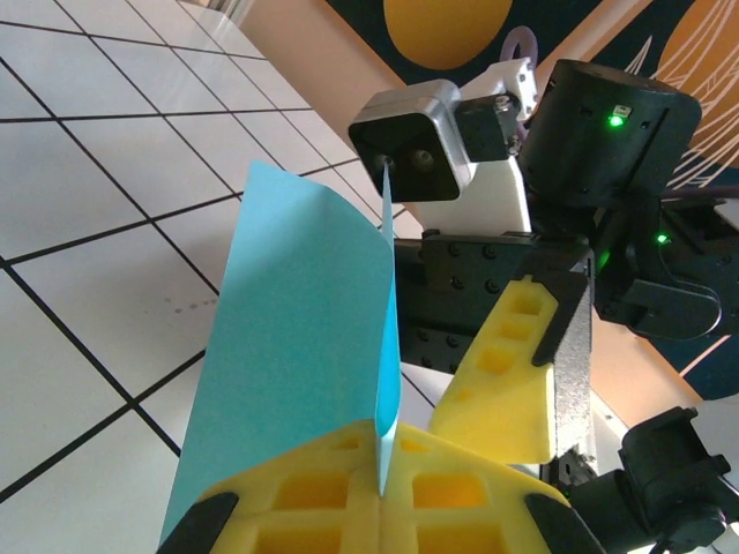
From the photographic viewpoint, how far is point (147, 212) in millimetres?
327

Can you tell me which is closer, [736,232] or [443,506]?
[443,506]

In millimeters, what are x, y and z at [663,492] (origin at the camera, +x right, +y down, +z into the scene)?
(227, 163, 347)

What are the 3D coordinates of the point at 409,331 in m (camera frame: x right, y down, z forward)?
(0.020, 0.025, 0.223)

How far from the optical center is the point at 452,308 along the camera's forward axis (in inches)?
8.13

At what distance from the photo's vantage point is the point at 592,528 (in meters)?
0.388

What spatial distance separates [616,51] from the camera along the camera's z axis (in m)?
0.559

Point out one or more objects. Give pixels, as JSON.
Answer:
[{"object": "paper plane", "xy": [289, 346]}]

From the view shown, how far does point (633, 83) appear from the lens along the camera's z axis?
0.200 metres

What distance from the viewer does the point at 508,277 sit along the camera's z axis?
0.607ft

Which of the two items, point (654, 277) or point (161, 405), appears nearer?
point (654, 277)

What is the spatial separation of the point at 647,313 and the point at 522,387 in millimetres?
145

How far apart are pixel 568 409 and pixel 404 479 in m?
0.092

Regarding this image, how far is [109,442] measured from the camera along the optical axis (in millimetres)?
219

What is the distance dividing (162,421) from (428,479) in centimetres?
21.3

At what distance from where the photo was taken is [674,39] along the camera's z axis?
533mm

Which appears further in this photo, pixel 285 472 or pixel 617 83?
pixel 617 83
